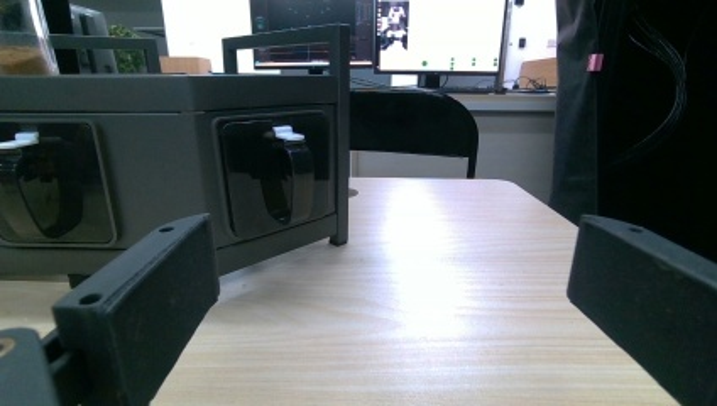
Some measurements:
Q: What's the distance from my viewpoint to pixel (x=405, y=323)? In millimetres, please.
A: Close to 241 millimetres.
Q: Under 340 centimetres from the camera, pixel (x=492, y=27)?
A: Yep.
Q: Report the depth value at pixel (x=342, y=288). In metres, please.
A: It's 0.284 metres away.
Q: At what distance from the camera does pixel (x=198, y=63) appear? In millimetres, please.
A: Roughly 3600 millimetres from the viewpoint.
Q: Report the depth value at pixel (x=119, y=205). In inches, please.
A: The camera is 9.4 inches from pixel (x=119, y=205).
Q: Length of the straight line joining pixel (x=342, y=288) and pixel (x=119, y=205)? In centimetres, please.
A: My estimate is 16.4 centimetres.
